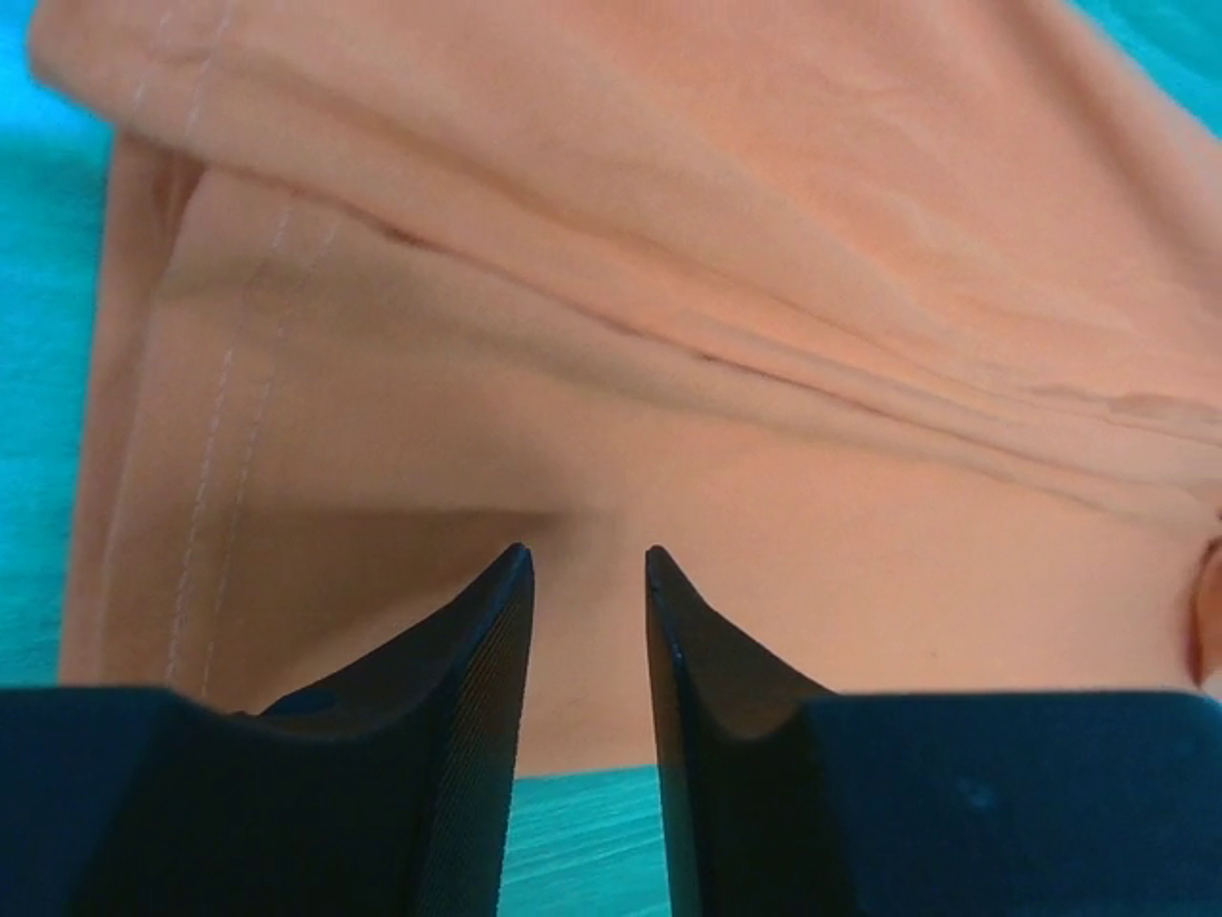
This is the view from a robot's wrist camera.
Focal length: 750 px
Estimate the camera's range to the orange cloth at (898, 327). I'd say 7.5 in.
